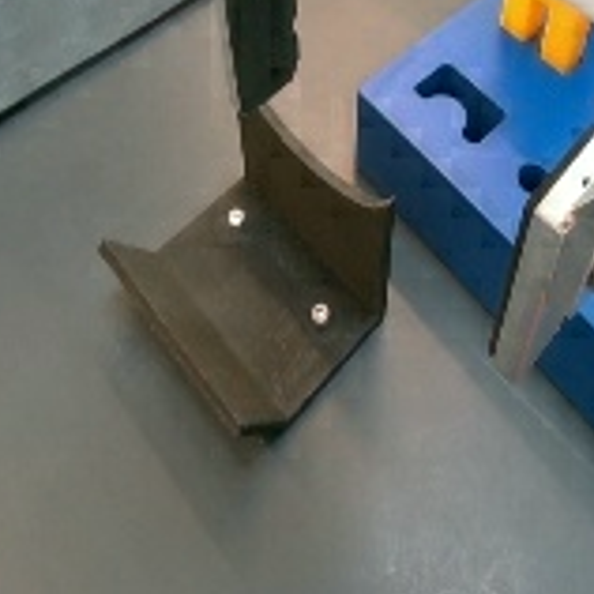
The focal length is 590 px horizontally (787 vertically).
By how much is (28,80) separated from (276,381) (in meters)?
0.261

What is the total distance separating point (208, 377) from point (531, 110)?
222 millimetres

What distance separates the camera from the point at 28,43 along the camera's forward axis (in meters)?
0.435

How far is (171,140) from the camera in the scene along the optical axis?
1.369ft

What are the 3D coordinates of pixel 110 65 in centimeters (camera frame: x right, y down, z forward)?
(-13.9, -13.1, 45.7)

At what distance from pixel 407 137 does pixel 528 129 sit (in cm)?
7.1

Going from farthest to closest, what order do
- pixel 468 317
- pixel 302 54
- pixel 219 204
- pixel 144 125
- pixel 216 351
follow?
pixel 302 54 → pixel 144 125 → pixel 219 204 → pixel 468 317 → pixel 216 351

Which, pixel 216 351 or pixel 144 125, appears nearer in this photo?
pixel 216 351

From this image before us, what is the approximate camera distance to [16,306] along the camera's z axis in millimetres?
359

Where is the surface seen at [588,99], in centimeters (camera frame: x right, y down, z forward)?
(17.8, -9.1, 34.4)

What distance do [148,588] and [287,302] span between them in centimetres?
13.4

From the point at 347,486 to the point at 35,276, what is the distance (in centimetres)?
21.3

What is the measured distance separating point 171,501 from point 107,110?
0.235 meters

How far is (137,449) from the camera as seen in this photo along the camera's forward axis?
1.026 ft

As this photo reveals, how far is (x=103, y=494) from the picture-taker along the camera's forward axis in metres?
0.303

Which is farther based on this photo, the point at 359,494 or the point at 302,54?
the point at 302,54

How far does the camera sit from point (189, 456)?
309mm

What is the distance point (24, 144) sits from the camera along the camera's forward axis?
422mm

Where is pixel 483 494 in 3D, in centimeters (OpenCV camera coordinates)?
(9.4, 7.5, 28.9)

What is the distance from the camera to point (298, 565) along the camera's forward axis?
0.280 metres

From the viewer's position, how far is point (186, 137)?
1.370ft

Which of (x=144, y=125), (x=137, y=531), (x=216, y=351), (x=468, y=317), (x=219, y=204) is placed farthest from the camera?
(x=144, y=125)

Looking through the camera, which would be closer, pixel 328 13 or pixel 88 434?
pixel 88 434
